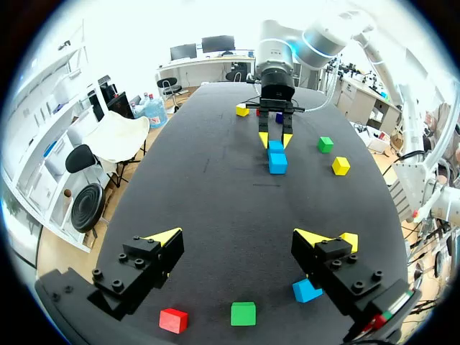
In terms of width, is the blue cube @ <277, 159> larger than 0.6 inches? yes
Tell me which way the yellow cube @ <341, 165> should move sideways to be centred in the frame. left
Does the green cube @ <325, 144> have to move left or right to be centred horizontally in the picture? left
